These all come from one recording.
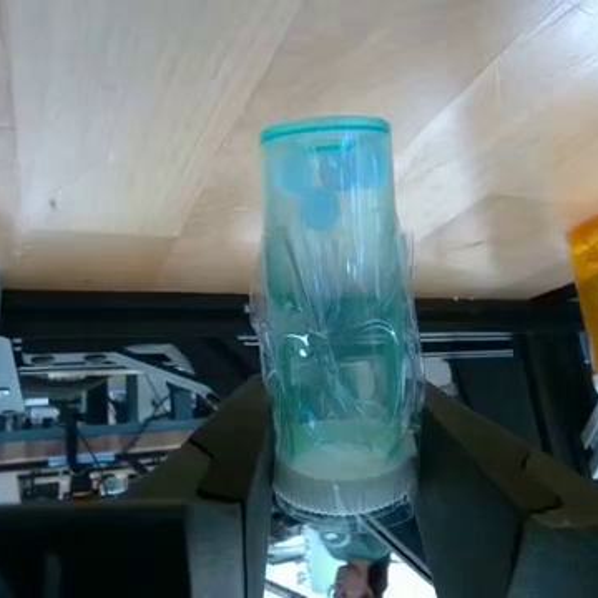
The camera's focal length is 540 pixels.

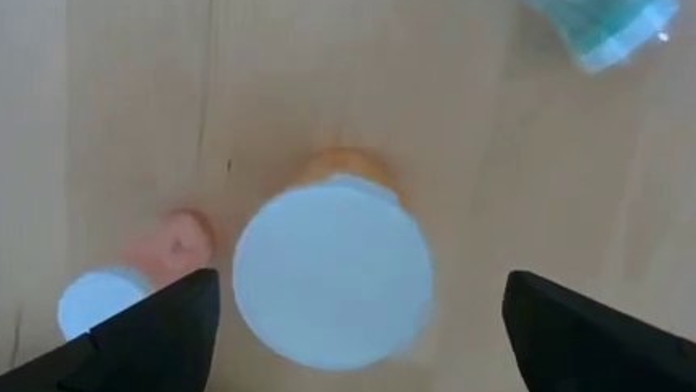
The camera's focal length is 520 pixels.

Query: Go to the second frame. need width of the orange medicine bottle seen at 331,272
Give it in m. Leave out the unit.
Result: 0.046
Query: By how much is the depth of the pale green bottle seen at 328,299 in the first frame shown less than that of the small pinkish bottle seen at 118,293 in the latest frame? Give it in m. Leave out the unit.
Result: 0.041
